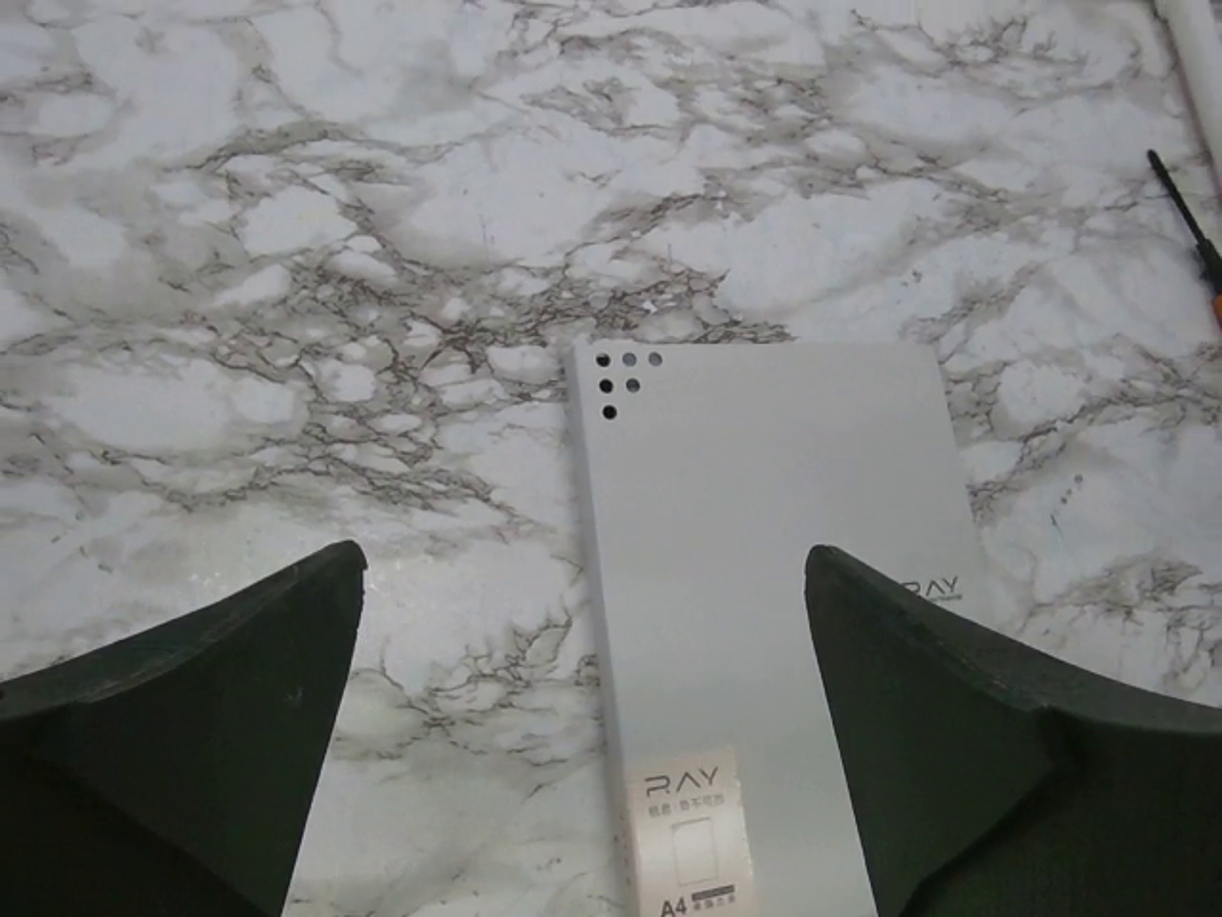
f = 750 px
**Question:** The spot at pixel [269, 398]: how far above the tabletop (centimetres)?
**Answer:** 0.0 cm

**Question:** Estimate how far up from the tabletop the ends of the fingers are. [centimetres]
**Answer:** 24.5 cm

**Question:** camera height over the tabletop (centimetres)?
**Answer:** 39.2 cm

